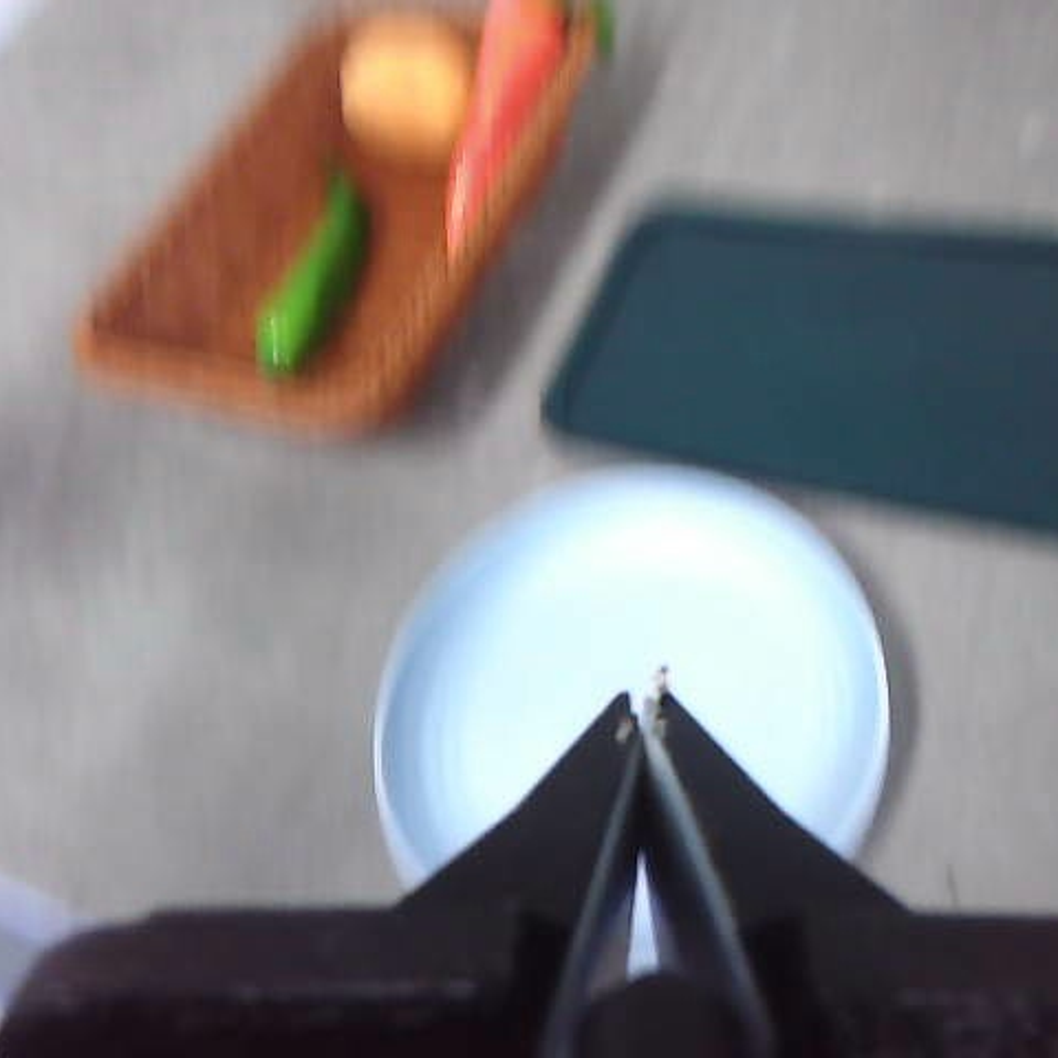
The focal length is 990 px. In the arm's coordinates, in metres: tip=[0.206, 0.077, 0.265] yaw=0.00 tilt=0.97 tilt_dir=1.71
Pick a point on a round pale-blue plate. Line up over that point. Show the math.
Round pale-blue plate: pixel (494, 664)
Spot straight below the gripper: (791, 1035)
Offset right in the picture ≈ -0.115 m
Offset up in the picture ≈ 0.143 m
Picture right, in the arm's axes = (cos(yaw), sin(yaw)) = (cos(0.00), sin(0.00)) = (1.000, 0.000)
Picture up, in the arm's axes = (-sin(yaw), cos(yaw)) = (0.000, 1.000)
Move = offset right × picture right + offset up × picture up = -0.115 × (1.000, 0.000) + 0.143 × (0.000, 1.000) = (-0.115, 0.143) m
New position = tip + move = (0.206, 0.077) + (-0.115, 0.143) = (0.091, 0.220) m
Length of the move = √((-0.115)² + 0.143²) = 0.184 m
Lined up already (within 0.02 m)? 0.184 ≥ 0.02, so no
